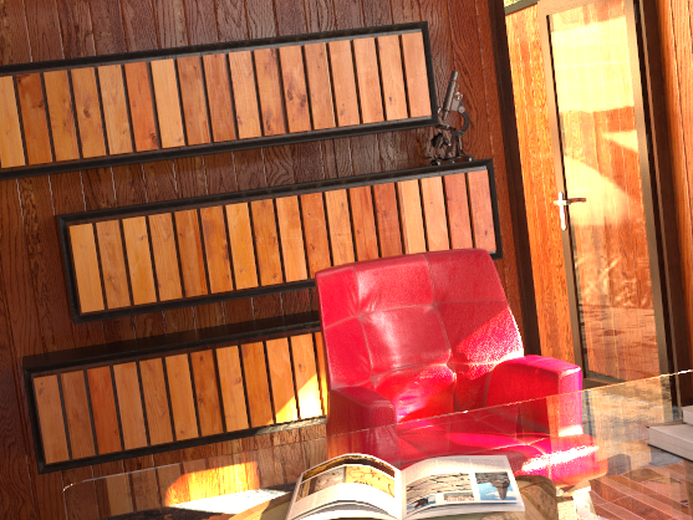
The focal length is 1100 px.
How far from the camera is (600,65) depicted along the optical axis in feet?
16.6

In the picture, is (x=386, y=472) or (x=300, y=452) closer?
(x=386, y=472)

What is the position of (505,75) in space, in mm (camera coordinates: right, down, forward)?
(648, -756, 4588)

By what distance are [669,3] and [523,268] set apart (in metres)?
1.24

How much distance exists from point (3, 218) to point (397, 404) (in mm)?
1694

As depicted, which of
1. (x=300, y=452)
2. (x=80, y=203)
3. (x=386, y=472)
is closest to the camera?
(x=386, y=472)

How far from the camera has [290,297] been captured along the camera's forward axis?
173 inches

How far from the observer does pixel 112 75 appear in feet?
12.6

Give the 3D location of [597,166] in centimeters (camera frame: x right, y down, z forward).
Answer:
(115, -43, 519)

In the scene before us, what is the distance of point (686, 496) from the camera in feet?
6.25

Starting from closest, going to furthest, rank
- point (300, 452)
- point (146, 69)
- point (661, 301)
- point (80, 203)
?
point (300, 452) < point (146, 69) < point (80, 203) < point (661, 301)

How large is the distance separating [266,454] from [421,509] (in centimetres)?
63

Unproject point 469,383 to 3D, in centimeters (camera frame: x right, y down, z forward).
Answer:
(37, 37, 335)

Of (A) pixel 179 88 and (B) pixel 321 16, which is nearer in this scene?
(A) pixel 179 88

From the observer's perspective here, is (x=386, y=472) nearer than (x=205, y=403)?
Yes

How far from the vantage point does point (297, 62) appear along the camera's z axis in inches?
158

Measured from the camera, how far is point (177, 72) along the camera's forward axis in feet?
12.9

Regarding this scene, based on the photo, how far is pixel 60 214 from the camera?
159 inches

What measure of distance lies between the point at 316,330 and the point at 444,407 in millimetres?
830

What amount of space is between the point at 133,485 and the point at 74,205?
2005 mm

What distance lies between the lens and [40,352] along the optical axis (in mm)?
4125

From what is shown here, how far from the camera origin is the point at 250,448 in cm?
438

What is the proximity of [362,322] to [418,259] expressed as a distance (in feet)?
0.87
